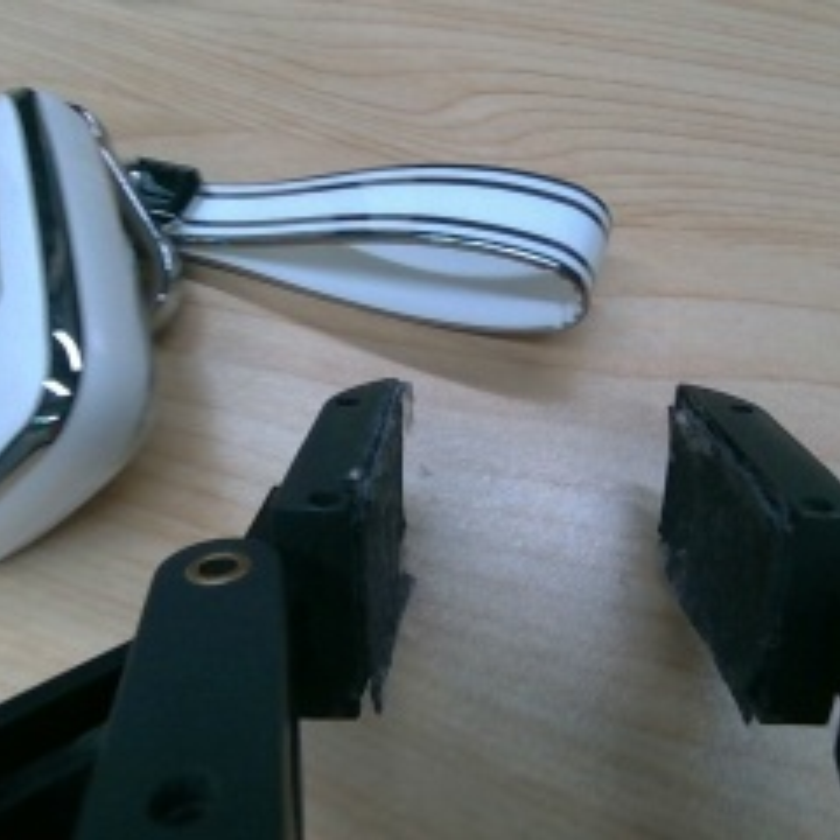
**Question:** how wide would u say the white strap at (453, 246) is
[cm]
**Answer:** 2.3 cm

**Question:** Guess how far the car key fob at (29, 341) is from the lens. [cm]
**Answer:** 9.5 cm

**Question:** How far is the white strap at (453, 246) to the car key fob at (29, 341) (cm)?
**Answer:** 5.8 cm

